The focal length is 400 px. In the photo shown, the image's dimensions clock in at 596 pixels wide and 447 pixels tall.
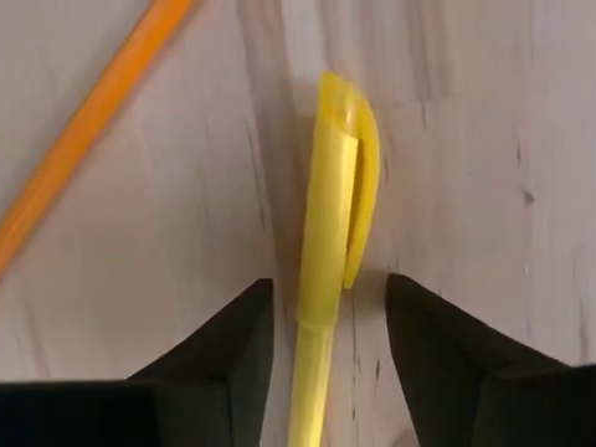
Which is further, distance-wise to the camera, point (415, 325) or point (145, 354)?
point (145, 354)

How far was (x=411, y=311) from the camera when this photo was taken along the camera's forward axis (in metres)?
0.068

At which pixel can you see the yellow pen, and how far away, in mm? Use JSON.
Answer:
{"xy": [334, 212], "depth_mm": 74}

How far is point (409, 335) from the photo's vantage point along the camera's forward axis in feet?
0.229

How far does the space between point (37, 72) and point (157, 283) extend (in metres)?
0.046

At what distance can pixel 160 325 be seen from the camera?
0.278ft

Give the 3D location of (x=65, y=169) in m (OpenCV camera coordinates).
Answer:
(-0.046, -0.011, 0.078)

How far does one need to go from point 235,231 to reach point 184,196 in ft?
0.039

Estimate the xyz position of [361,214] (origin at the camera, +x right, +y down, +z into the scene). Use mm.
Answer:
(12, -2, 78)

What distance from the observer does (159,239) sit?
7.9 centimetres

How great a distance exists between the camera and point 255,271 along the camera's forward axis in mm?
79

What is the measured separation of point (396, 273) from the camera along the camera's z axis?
0.259 ft

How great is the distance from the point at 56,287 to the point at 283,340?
50 millimetres

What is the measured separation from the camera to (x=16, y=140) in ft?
0.254

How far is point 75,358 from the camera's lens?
8.9 cm
